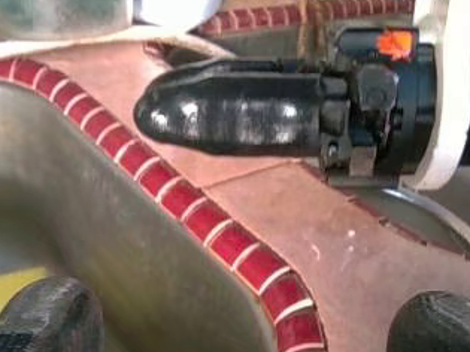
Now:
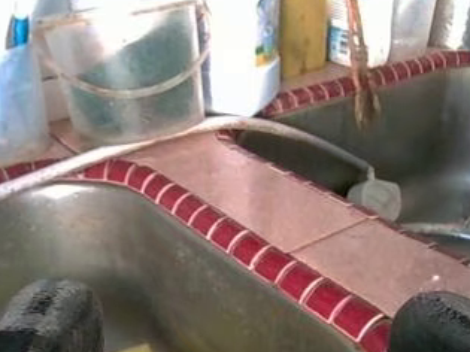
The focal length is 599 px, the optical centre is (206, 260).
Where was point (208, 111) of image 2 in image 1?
[136, 17]
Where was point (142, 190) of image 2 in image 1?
[51, 97]
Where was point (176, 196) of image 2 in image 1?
[87, 109]
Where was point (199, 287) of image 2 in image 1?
[102, 213]
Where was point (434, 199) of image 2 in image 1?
hidden
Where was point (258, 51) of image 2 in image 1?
out of view
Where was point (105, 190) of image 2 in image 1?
[10, 91]
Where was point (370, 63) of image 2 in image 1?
out of view
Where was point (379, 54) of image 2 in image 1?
out of view
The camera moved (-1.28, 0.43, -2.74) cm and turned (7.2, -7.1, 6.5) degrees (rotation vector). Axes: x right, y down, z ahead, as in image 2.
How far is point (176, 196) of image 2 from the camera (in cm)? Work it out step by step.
In image 1: (87, 109)
Lens distortion: small
With the camera's turn undone = (87, 109) rotated by (-7.2, 7.1, -6.5) degrees = (153, 199)
Shift in x = 153 - 176 = -23 px
Pixels from centre = 153 - 206 = -53 px
Depth = (focal length × move right - pixels from centre × move ahead) / shift = (599 × (-1.28) - (-53) × (-2.74)) / (-23) = (-766.72 - 145.22) / (-23) = -911.94 / (-23) = 39.6 cm
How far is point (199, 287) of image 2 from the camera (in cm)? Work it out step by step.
In image 1: (102, 213)
Lens distortion: small
With the camera's turn undone = (102, 213) rotated by (-7.2, 7.1, -6.5) degrees = (177, 296)
Shift in x = 177 - 199 = -22 px
Pixels from centre = 177 - 206 = -29 px
Depth = (focal length × move right - pixels from centre × move ahead) / shift = (599 × (-1.28) - (-29) × (-2.74)) / (-22) = (-766.72 - 79.46) / (-22) = -846.18 / (-22) = 38.5 cm
